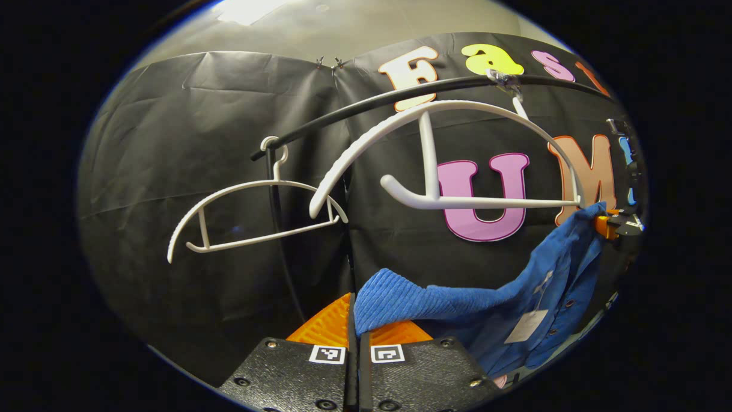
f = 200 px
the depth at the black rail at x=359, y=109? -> 8.3 inches
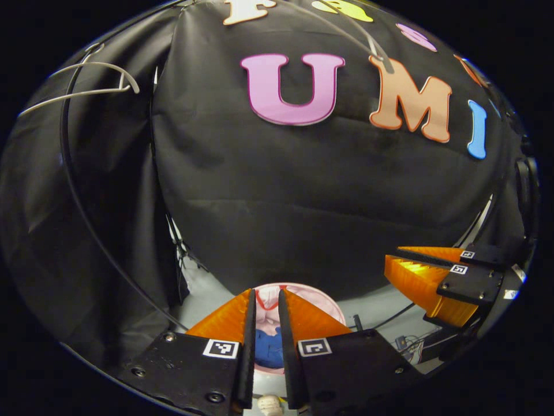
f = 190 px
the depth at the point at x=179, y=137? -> 20.4 inches
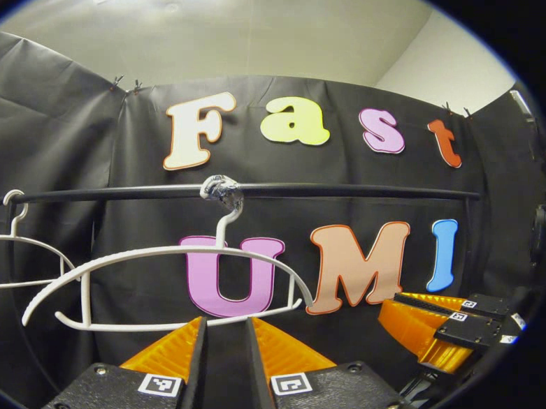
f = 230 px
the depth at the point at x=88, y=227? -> 21.7 inches
